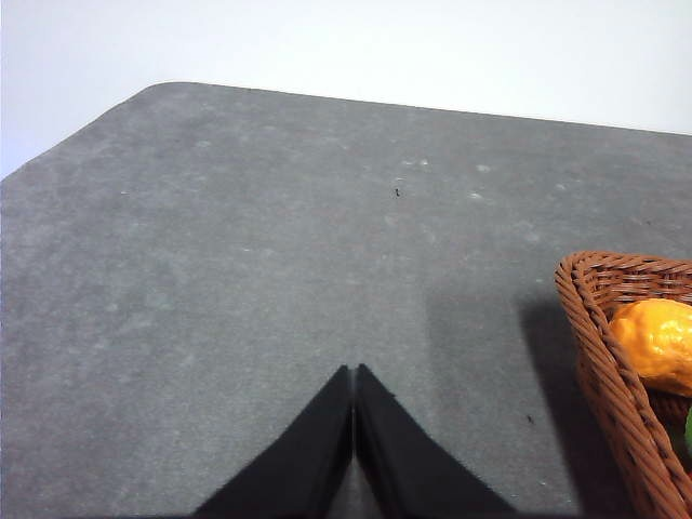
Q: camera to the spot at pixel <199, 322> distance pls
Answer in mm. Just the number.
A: 307
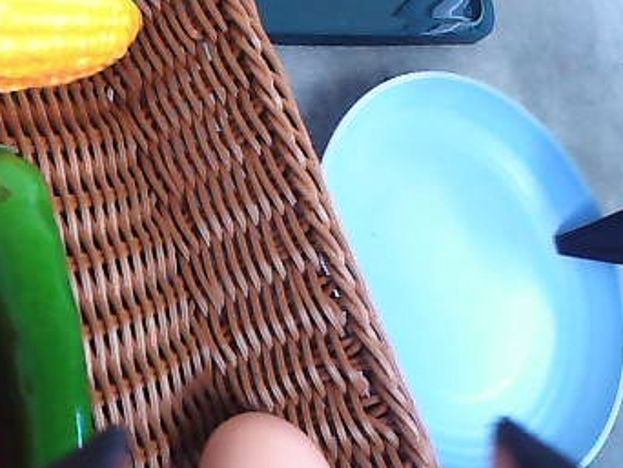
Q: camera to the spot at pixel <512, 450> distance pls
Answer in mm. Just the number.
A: 113
